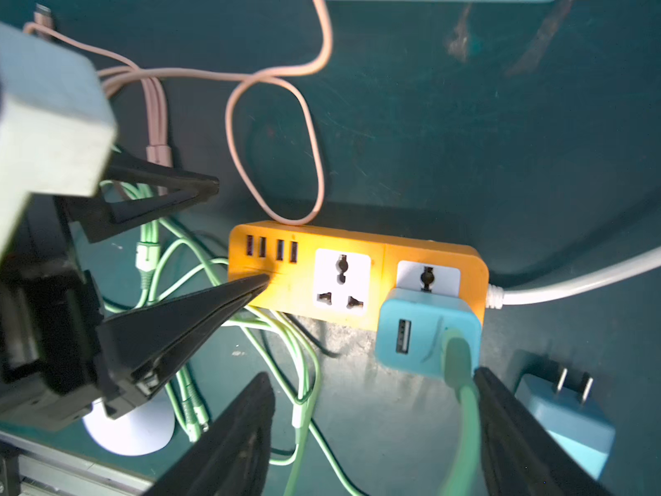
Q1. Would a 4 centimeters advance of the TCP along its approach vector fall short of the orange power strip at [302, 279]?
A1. yes

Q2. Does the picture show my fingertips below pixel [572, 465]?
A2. no

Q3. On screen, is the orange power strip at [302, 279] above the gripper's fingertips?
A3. yes

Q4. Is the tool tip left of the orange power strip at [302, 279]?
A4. no

